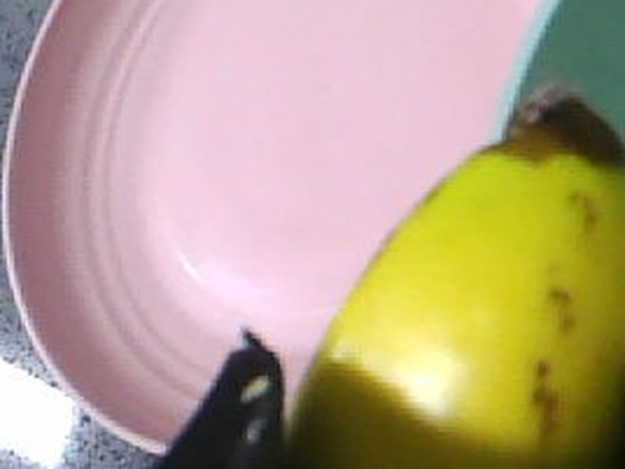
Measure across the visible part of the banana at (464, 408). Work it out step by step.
Real size ~ 3.1 cm
Edge pixels: (309, 371), (624, 447)
Size in pixels = sqrt((624 - 309)**2 + (447 - 371)**2) = 324 px
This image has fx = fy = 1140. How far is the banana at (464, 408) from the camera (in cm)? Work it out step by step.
Depth = focal length * real size / size in pixels = 1140 * 3.1 / 324 = 10.9 cm
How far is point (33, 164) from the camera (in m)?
0.35
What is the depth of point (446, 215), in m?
0.11
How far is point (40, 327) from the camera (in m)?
0.33
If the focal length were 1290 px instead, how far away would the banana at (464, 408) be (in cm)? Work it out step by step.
Depth = focal length * real size / size in pixels = 1290 * 3.1 / 324 = 12.3 cm
